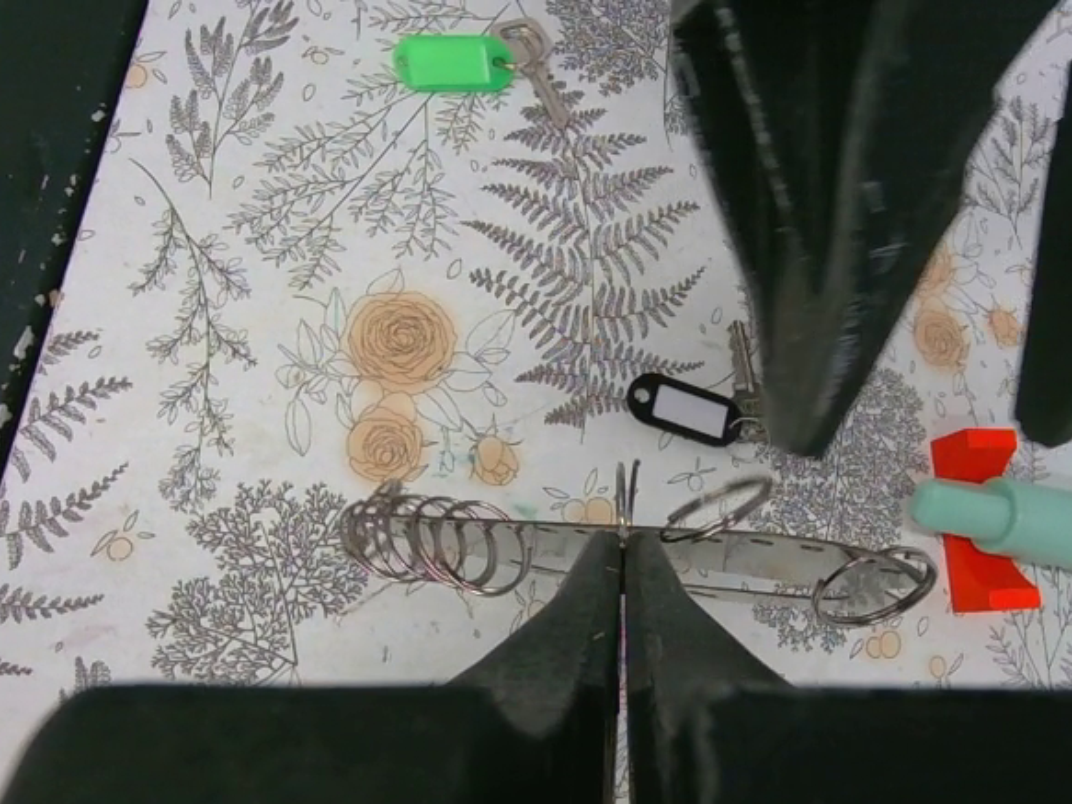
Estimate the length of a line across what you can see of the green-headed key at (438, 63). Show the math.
Actual size: about 4.8 cm
Opposite edges: (394, 63), (512, 63)
Size in the image = 512 - 394 = 118 px
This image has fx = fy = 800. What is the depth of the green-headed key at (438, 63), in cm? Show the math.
Distance = focal length * actual size / size in the image = 800 * 4.8 / 118 = 32.5 cm
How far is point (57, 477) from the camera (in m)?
0.257
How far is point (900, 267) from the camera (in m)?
0.116
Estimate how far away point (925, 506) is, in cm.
31.3
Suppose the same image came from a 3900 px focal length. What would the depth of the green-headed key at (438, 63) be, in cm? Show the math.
Distance = focal length * actual size / size in the image = 3900 * 4.8 / 118 = 158.6 cm
